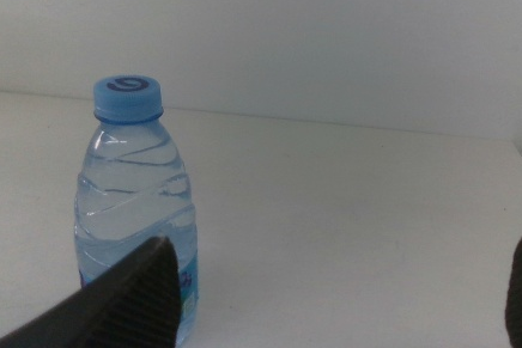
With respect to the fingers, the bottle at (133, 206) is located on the left.
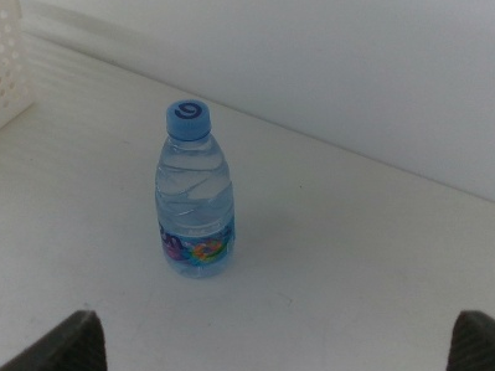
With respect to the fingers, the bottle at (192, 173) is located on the left.
